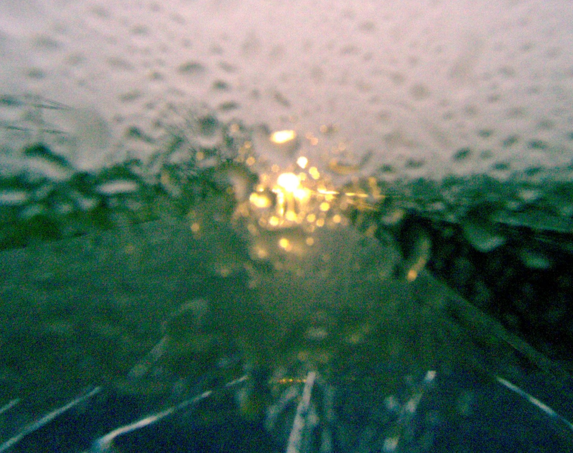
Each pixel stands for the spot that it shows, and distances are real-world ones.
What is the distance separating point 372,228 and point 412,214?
8.68ft

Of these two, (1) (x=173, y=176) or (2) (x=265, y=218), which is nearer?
(2) (x=265, y=218)

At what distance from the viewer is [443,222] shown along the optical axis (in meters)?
9.25

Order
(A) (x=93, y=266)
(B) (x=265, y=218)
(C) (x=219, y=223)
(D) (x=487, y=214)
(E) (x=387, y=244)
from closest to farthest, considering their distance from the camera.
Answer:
(D) (x=487, y=214)
(A) (x=93, y=266)
(E) (x=387, y=244)
(C) (x=219, y=223)
(B) (x=265, y=218)

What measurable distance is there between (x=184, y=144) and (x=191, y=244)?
45.7m

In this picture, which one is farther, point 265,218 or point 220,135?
point 220,135

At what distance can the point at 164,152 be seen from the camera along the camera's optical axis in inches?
2009

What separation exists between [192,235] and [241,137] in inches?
1956

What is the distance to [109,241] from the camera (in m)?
14.3

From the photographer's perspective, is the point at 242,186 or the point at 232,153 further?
the point at 242,186

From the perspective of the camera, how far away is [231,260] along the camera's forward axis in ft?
29.3

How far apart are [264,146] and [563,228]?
60868 mm

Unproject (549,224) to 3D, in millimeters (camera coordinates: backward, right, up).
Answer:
(-4734, 3710, 25)

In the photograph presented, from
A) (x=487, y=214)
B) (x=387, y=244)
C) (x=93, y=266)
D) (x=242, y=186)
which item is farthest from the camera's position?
(x=242, y=186)

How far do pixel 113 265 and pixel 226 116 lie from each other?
162 feet

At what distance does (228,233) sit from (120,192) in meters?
66.5

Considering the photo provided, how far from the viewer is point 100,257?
1054 cm

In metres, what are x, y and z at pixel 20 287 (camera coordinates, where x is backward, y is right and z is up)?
(-7.55, -5.20, -1.15)

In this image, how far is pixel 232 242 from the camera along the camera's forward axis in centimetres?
1223

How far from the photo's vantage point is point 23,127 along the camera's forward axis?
57799 millimetres

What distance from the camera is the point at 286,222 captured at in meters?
18.5

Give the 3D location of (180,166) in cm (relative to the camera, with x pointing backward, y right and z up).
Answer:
(-5471, -1588, 921)

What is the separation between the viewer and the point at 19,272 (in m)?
8.95
